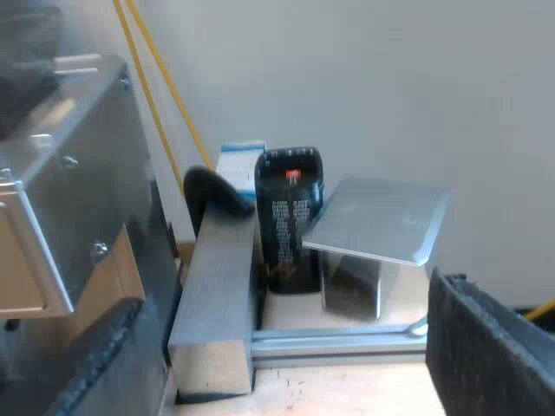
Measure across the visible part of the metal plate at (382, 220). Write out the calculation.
Real size ≈ 14.0 cm
Opposite edges: (322, 210), (438, 228)
Apparent size = √((438 - 322)² + (228 - 210)²) = 117 px
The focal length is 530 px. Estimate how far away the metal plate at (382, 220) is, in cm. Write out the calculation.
Depth = focal length · real size / apparent size = 530 · 14.0 / 117 = 63.4 cm
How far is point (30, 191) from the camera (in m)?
0.314
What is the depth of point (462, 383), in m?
0.099
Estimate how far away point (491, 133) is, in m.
1.134
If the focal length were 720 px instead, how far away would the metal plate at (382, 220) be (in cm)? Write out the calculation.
Depth = focal length · real size / apparent size = 720 · 14.0 / 117 = 86.2 cm
